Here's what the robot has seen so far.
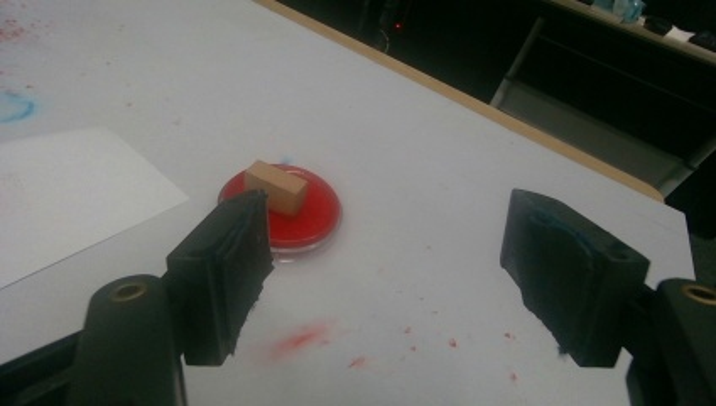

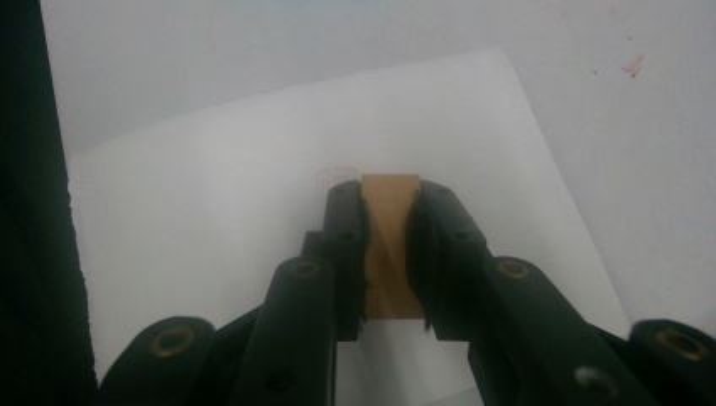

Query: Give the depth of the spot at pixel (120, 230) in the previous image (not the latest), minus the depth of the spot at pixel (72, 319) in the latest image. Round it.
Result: 0.11 metres
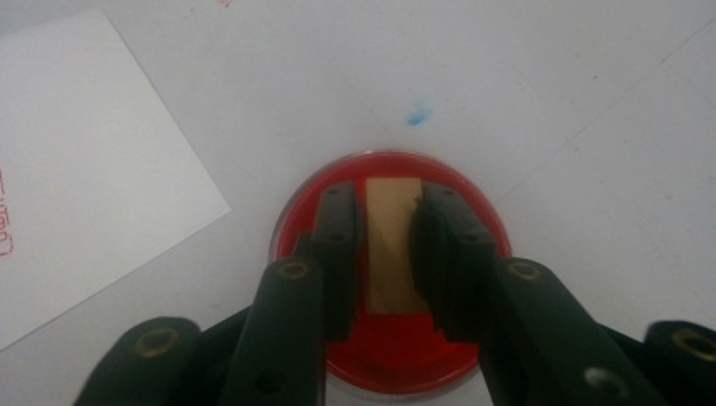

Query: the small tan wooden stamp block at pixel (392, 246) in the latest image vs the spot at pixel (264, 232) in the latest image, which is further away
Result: the spot at pixel (264, 232) in the latest image
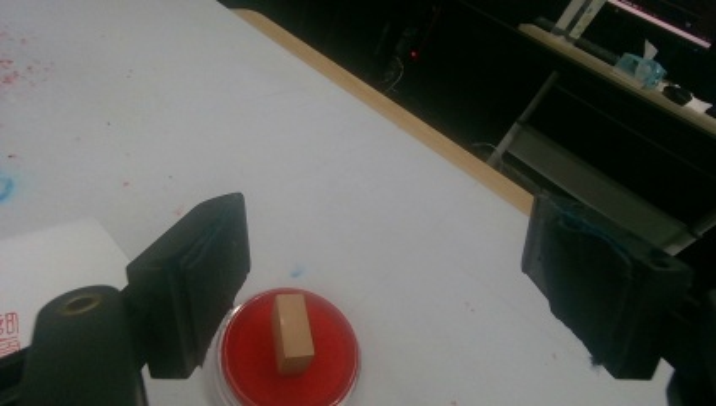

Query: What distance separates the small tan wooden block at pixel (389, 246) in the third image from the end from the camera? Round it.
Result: approx. 0.09 metres
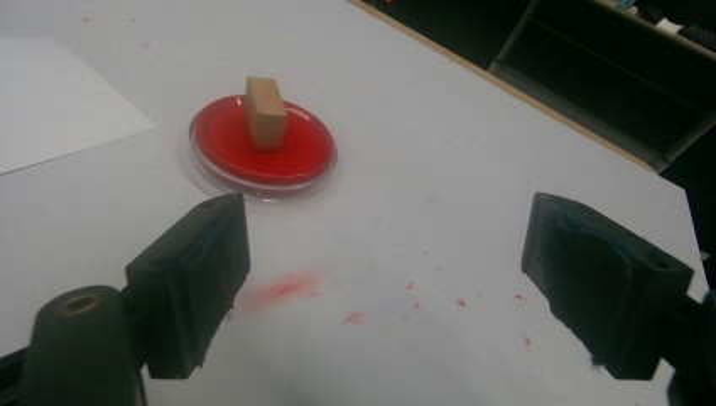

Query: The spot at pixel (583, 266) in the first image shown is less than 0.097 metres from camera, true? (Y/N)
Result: Y
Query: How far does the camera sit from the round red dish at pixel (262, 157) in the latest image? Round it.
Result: approx. 0.19 metres
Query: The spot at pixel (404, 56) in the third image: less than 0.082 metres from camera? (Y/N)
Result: N
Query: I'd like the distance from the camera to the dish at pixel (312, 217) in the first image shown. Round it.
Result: approx. 0.23 metres
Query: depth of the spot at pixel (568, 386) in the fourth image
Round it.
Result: approx. 0.27 metres
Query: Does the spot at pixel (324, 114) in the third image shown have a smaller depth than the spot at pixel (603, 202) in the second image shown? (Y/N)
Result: N
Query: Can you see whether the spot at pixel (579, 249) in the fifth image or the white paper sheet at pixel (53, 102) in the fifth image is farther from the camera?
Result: the white paper sheet at pixel (53, 102) in the fifth image
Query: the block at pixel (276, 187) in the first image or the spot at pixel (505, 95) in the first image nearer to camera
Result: the block at pixel (276, 187) in the first image
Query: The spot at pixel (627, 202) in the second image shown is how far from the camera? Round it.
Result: approx. 0.12 metres
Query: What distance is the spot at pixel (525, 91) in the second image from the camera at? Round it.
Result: approx. 0.13 metres
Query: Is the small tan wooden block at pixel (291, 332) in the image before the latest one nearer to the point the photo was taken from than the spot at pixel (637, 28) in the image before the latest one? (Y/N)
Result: Y
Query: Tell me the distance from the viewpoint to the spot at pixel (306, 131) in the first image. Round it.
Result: approx. 0.34 metres
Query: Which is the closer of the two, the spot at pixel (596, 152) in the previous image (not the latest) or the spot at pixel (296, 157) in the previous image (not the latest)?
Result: the spot at pixel (296, 157) in the previous image (not the latest)
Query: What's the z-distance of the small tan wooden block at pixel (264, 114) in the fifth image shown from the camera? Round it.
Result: approx. 0.18 metres
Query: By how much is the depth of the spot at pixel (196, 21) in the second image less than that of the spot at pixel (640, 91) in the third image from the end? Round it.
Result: 0.04 metres
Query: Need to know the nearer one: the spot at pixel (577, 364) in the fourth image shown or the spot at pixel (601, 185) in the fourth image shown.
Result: the spot at pixel (577, 364) in the fourth image shown
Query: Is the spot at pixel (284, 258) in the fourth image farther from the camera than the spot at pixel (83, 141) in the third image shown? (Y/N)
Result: Y
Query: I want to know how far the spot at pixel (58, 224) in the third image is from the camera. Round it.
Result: approx. 0.12 metres
